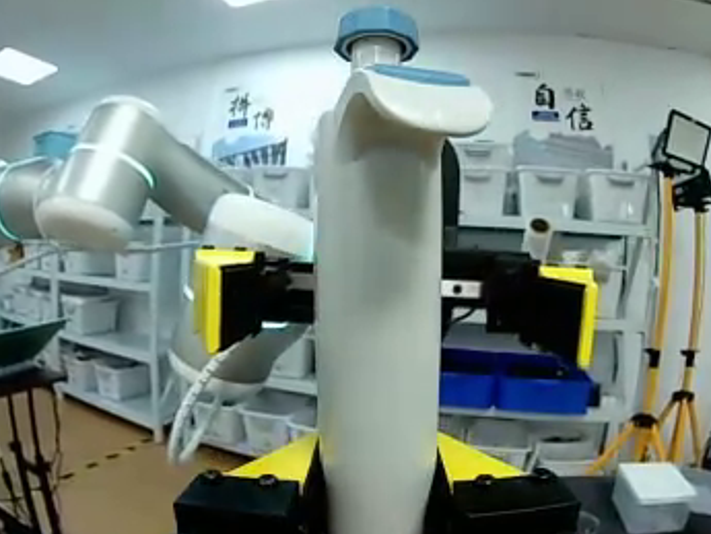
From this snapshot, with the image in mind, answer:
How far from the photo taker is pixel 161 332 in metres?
2.684

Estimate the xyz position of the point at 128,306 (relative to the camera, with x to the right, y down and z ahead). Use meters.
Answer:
(-1.753, 0.287, 3.028)

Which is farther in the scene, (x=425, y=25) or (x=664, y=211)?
(x=425, y=25)

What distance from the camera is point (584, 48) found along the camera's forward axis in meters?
2.146

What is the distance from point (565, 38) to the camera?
7.154ft

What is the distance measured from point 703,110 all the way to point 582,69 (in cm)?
84.2

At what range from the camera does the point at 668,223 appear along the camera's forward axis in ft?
4.842

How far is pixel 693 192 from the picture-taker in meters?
1.589

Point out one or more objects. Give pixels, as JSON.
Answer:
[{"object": "pipette", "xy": [382, 316]}]

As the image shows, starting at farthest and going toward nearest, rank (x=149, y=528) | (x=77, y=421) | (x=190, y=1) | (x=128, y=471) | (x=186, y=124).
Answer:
(x=186, y=124)
(x=77, y=421)
(x=190, y=1)
(x=128, y=471)
(x=149, y=528)

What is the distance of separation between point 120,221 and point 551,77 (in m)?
2.501

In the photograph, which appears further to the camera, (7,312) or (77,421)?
(7,312)

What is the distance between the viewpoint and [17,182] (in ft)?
1.547

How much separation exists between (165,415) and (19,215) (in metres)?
2.305

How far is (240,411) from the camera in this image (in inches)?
83.84

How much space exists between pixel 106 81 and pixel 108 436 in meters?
2.913

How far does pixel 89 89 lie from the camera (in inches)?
128.83

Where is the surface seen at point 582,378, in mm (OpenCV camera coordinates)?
(1040, 509, 1763)
